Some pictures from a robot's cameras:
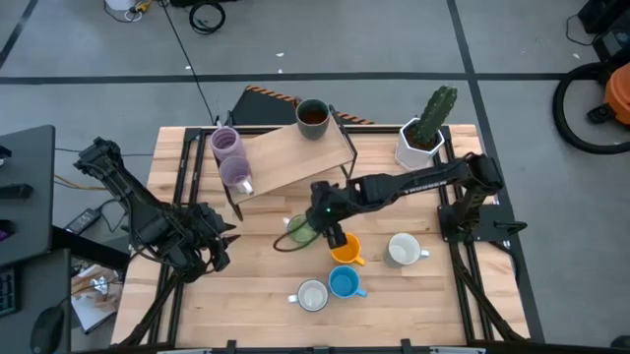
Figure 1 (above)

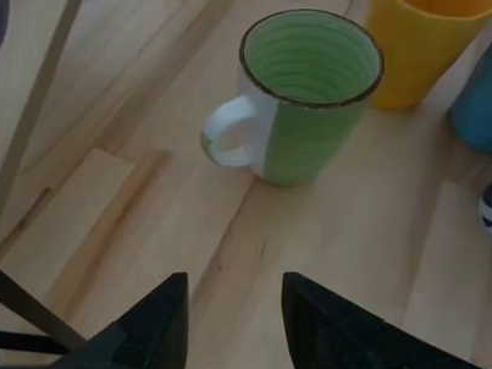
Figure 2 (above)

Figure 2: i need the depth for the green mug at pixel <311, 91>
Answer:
287 mm.
